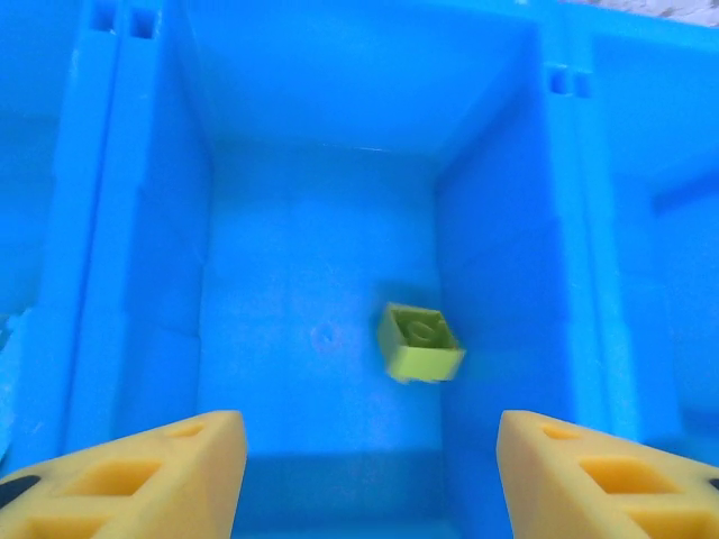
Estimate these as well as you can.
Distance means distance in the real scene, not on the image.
Prompt: distance from pixel column 360, row 420 to pixel column 227, row 158? Tell me briefly.
Response: 15.6 centimeters or so.

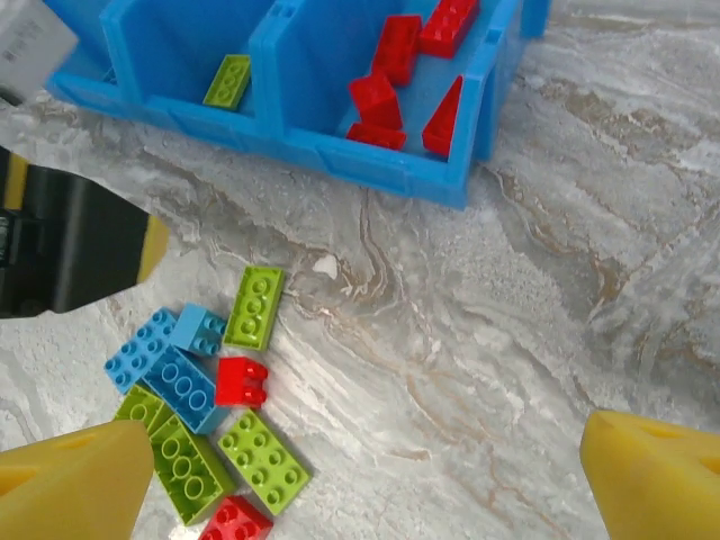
Prompt: distance from pixel column 217, row 243 to pixel column 443, row 271? Tell me briefly.
Response: 19.3 centimeters or so.

